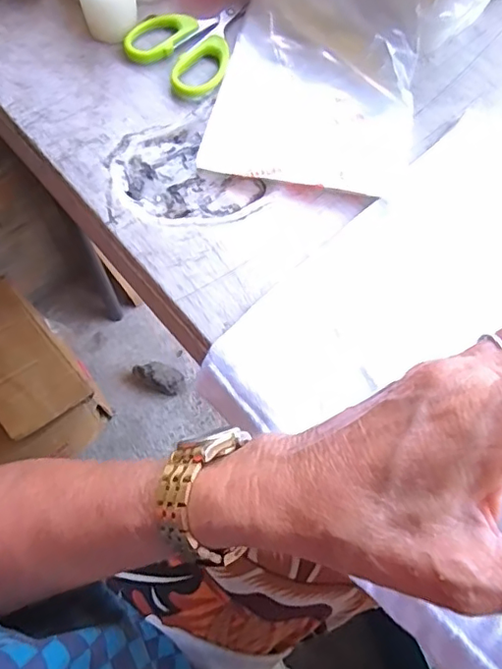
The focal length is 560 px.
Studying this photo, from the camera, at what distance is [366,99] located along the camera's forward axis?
34.0 centimetres

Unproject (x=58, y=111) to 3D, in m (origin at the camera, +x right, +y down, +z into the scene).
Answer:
(-0.123, -0.143, 0.342)

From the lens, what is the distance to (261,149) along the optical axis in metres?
0.326

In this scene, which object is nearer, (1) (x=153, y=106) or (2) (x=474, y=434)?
(2) (x=474, y=434)

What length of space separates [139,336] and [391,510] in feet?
3.104

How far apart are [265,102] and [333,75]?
0.156ft

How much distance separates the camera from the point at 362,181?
324 mm

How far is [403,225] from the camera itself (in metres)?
0.323

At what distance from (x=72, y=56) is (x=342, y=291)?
0.781ft

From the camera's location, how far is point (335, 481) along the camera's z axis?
0.188 m

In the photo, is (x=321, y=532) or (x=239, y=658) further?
(x=239, y=658)

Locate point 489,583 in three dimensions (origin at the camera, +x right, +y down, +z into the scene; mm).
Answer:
(67, 70, 167)

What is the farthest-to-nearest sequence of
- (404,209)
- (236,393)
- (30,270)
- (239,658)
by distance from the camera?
(30,270) > (239,658) > (404,209) > (236,393)

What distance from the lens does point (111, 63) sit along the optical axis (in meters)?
0.357

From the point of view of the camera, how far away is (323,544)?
0.186 m

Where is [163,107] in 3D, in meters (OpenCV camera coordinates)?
(-0.056, -0.146, 0.349)

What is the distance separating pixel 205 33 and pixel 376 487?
0.317 m

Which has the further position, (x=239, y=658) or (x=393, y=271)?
(x=239, y=658)

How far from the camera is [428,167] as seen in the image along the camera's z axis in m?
0.332

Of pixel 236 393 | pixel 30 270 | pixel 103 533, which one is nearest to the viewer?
pixel 103 533

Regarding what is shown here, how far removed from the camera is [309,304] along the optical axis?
30.3cm

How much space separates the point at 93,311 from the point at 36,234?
217 mm

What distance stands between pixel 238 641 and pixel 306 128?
341mm
